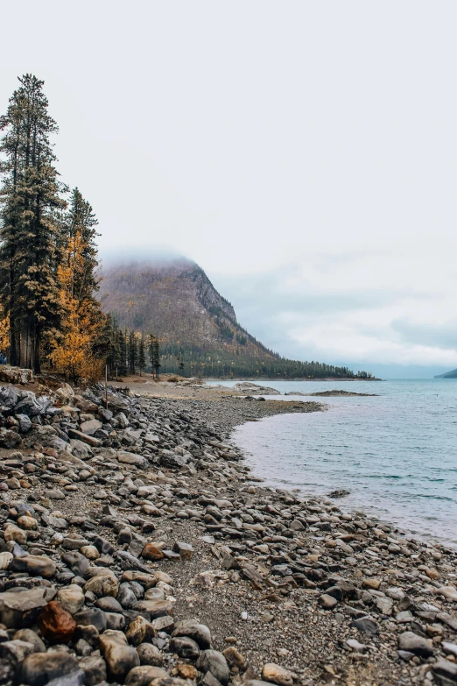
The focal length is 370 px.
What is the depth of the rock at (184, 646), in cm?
384.1
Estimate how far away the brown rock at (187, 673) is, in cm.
354.9
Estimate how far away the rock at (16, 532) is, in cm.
527.0
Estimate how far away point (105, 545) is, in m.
5.621
